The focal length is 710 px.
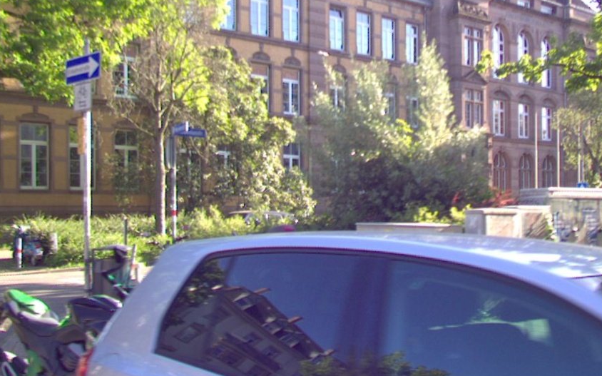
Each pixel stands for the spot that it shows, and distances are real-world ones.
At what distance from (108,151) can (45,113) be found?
336cm

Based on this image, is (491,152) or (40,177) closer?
(491,152)

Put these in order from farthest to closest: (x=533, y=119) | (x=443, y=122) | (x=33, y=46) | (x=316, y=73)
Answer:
(x=533, y=119) > (x=316, y=73) > (x=33, y=46) > (x=443, y=122)

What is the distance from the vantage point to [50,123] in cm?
3360

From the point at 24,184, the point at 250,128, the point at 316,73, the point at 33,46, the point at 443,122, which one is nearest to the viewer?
the point at 443,122

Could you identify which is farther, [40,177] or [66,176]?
[40,177]

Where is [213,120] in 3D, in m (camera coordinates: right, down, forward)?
(-3.70, -2.80, 30.95)

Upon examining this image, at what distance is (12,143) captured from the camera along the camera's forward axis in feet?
107

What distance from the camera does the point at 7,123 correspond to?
32583 millimetres

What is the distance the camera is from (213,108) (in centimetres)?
3097

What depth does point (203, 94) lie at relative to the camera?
29389 millimetres

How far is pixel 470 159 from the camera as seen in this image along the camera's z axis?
10.7m

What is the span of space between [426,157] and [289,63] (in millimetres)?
32377

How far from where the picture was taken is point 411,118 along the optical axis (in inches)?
460

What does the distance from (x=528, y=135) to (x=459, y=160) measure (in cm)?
4731

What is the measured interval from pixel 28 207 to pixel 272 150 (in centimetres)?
1134

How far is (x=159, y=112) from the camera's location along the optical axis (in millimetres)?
24327

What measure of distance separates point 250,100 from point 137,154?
22.1 feet

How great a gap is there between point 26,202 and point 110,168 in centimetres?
419

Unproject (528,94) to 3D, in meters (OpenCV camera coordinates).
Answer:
(17.99, -7.12, 55.15)

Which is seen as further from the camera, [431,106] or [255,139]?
[255,139]

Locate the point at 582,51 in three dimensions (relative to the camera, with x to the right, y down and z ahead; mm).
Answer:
(9750, -4608, 24162)

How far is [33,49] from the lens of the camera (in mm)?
24823
